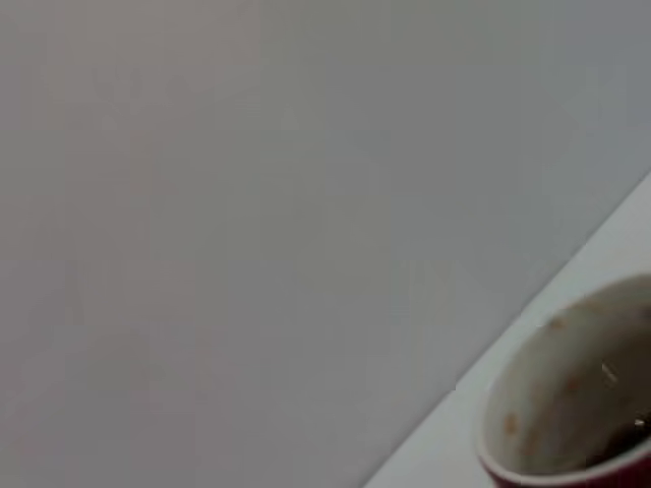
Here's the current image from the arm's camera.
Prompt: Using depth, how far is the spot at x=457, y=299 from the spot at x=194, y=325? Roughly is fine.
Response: approximately 18 cm

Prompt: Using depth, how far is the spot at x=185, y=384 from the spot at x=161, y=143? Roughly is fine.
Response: approximately 15 cm

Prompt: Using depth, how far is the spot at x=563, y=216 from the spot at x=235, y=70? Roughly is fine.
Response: approximately 24 cm

